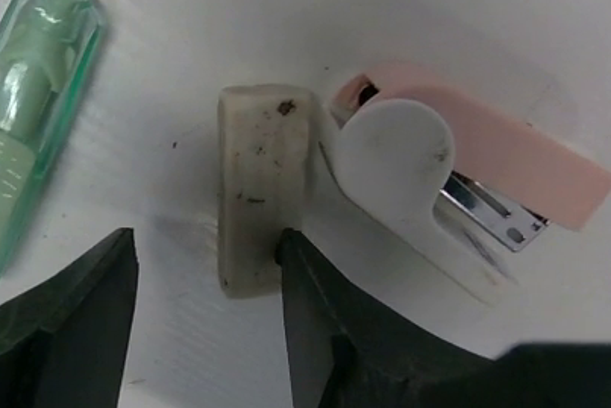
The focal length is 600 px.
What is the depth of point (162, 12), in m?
0.139
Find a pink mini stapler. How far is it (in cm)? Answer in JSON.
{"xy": [444, 169], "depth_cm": 12.7}
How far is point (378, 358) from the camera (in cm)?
7.2
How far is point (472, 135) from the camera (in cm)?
12.6
